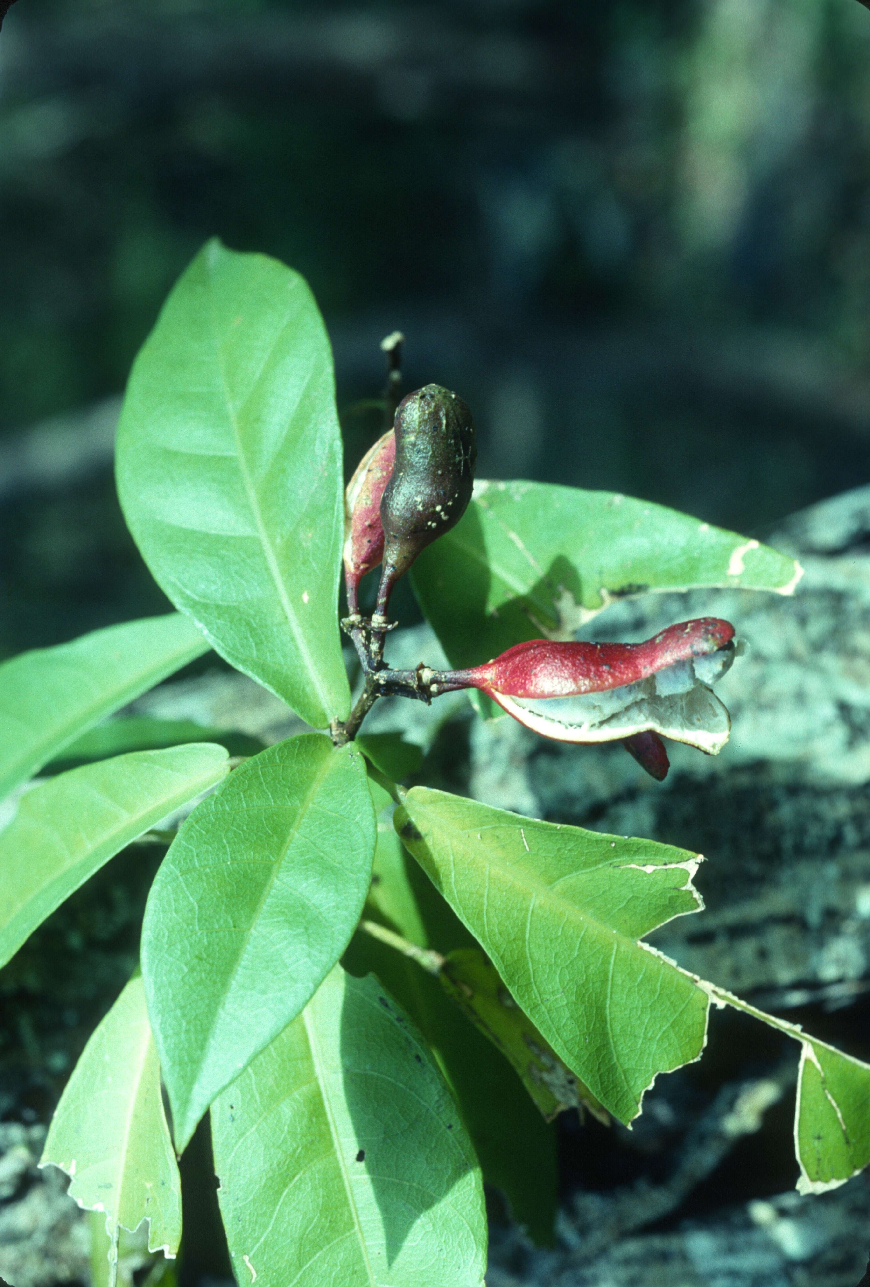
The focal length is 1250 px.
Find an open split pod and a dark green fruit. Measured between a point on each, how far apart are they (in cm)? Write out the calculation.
Open split pod: pixel (617, 689), depth ≈ 18.3 cm
Dark green fruit: pixel (426, 478), depth ≈ 19.1 cm
Offset across the image ≈ 4.3 cm
Depth offset = 19.1 − 18.3 = 0.8 cm
Total distance = √(offset across the image² + depth offset²) = √(4.3² + 0.8²) = 4.4 cm
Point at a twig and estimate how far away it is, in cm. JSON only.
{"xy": [391, 376], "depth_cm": 24.7}
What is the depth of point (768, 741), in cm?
31.4
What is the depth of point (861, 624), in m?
0.34
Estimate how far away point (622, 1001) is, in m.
0.19
